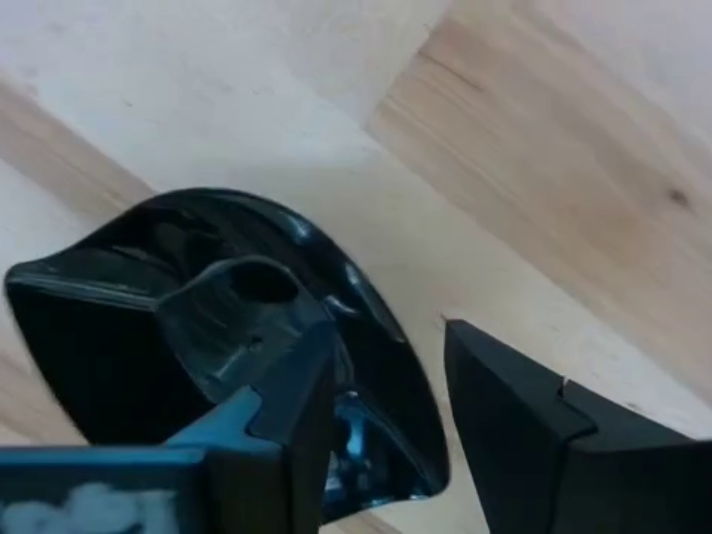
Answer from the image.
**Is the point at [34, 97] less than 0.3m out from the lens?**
yes

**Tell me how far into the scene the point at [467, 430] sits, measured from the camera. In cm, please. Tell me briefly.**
Along the camera's viewing axis, the point at [467, 430] is 9.3cm out.

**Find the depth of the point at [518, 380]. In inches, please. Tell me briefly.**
The point at [518, 380] has a depth from the camera of 3.0in.

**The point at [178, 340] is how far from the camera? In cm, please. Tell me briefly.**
The point at [178, 340] lies at roughly 10.6cm from the camera.

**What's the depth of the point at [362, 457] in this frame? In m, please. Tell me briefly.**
The point at [362, 457] appears at a camera distance of 0.112m.

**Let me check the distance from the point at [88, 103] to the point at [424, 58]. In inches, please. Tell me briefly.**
The 3D distance between the point at [88, 103] and the point at [424, 58] comes to 3.3in.

